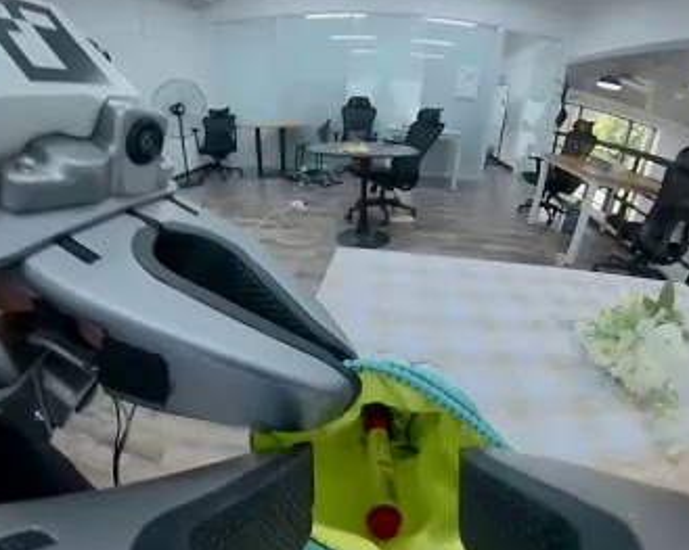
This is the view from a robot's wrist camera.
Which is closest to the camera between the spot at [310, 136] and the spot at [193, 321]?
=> The spot at [193, 321]
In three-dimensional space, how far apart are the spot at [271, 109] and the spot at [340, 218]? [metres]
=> 2.69 m
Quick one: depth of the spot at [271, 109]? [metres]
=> 4.70 m
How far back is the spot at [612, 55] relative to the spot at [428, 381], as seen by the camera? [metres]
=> 2.71 m
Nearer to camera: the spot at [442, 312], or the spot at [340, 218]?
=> The spot at [442, 312]
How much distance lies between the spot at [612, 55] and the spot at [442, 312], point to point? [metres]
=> 5.03 m
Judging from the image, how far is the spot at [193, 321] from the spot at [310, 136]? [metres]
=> 5.26 m
